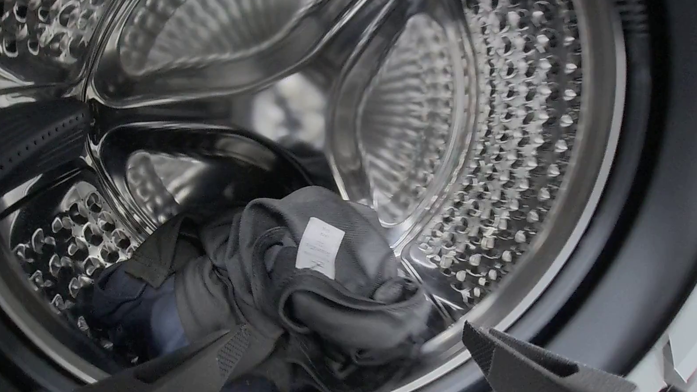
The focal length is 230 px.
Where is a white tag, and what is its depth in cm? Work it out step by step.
Pixel: (320, 247)
Endpoints: (313, 270), (328, 223)
Apparent size = √((328 − 313)² + (270 − 223)²) = 49 px
Physical size ≈ 2.8 cm
Depth = focal length × physical size / apparent size = 230 × 2.8 / 49 = 13.1 cm
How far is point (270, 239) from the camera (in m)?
0.137
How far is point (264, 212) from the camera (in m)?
0.143
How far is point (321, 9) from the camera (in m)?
0.187
